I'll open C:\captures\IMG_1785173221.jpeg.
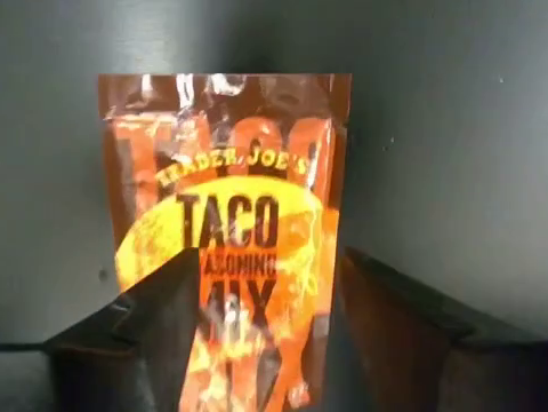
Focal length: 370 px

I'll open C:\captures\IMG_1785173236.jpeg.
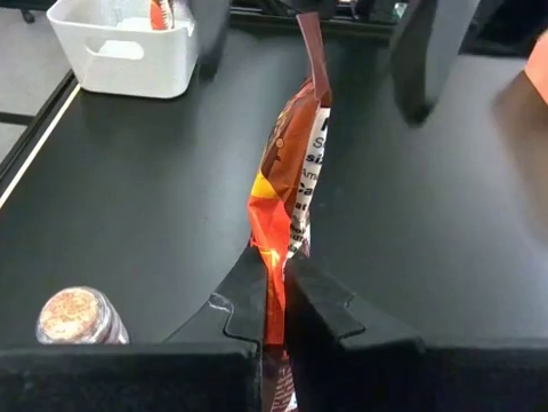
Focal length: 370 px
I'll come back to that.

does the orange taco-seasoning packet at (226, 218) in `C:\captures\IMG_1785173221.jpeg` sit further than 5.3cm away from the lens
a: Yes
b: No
a
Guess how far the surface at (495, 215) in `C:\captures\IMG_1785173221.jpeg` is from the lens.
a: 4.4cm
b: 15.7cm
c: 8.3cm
b
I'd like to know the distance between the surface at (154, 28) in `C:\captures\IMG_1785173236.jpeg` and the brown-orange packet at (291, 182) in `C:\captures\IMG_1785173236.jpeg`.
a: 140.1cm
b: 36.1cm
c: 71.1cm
b
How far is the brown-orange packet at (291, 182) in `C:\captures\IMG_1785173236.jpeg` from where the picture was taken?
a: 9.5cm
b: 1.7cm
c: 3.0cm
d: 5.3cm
a
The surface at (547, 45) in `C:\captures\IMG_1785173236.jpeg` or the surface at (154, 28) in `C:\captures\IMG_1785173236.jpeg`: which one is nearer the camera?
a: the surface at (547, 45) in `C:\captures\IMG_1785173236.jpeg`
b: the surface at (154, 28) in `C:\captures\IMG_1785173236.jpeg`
b
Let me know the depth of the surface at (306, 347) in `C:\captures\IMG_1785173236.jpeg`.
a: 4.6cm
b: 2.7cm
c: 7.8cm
c
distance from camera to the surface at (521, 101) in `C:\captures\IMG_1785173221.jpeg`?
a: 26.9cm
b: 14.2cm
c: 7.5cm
b
